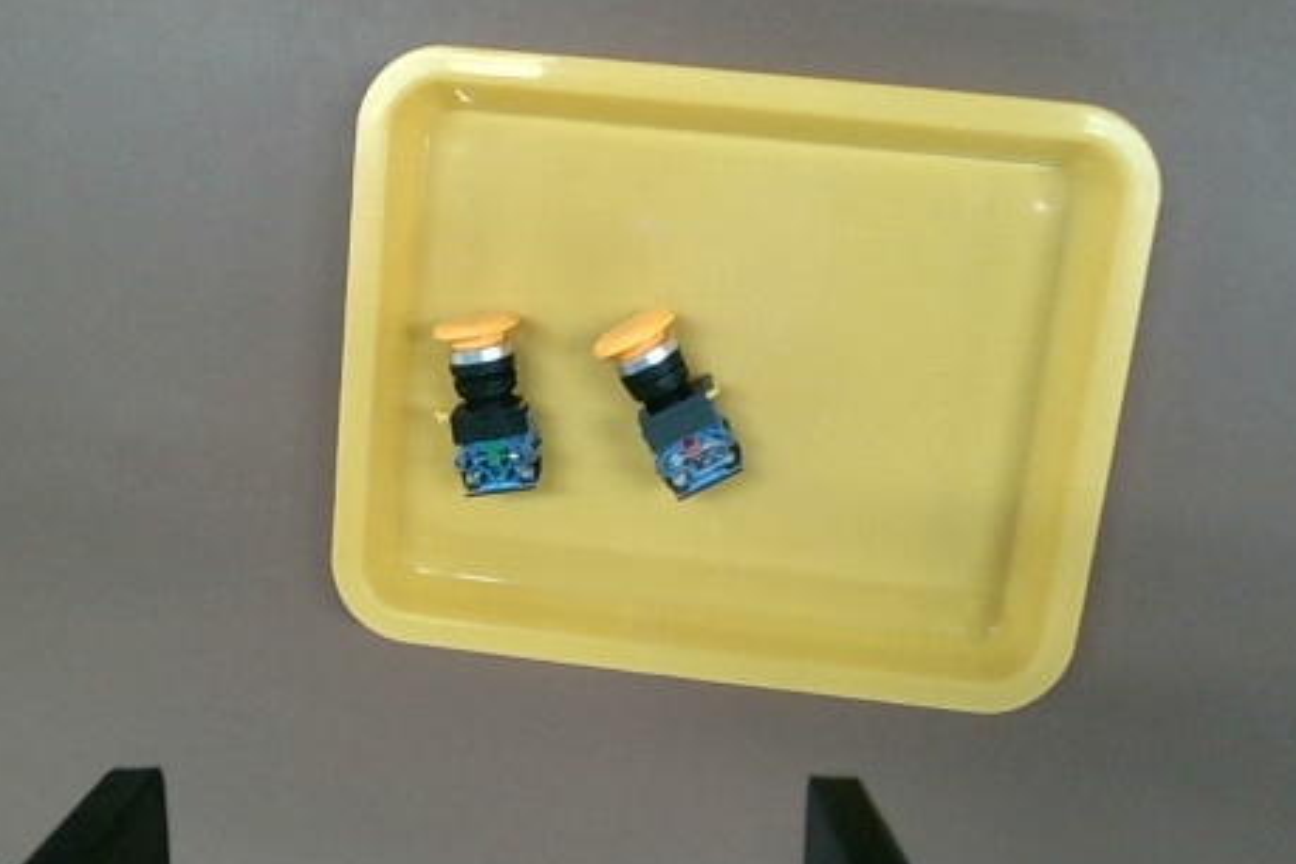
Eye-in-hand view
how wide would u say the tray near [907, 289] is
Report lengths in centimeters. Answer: Looks like 33.2 centimeters.
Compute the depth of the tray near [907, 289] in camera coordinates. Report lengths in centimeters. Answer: 48.3 centimeters.
